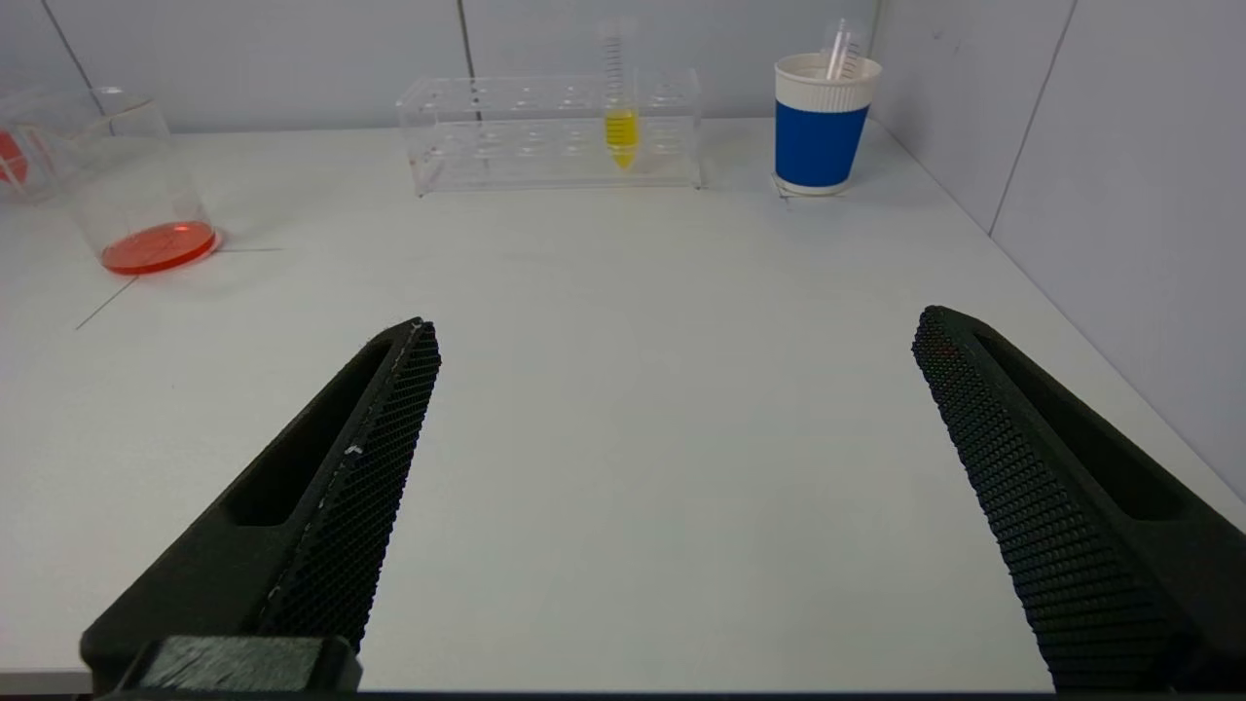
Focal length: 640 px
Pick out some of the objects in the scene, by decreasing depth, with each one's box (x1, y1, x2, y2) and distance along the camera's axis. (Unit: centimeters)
1. clear test tube rack: [398, 69, 702, 196], 61.6 cm
2. clear plastic tube: [599, 18, 641, 170], 50.3 cm
3. clear plastic tube: [822, 18, 864, 80], 48.3 cm
4. blue paper cup: [775, 54, 882, 195], 45.9 cm
5. clear plastic cup: [18, 88, 220, 275], 38.8 cm

